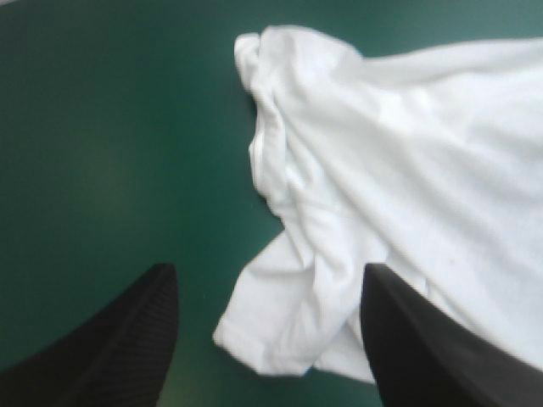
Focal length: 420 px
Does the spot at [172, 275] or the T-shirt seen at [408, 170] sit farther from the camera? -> the T-shirt seen at [408, 170]
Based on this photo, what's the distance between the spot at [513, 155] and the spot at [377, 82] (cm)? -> 11.7 cm
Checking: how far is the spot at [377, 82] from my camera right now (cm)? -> 35.2 cm
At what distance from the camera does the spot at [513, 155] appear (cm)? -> 31.2 cm
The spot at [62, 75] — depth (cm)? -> 39.8 cm
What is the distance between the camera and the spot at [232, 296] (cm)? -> 30.5 cm
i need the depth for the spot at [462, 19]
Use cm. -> 36.5 cm
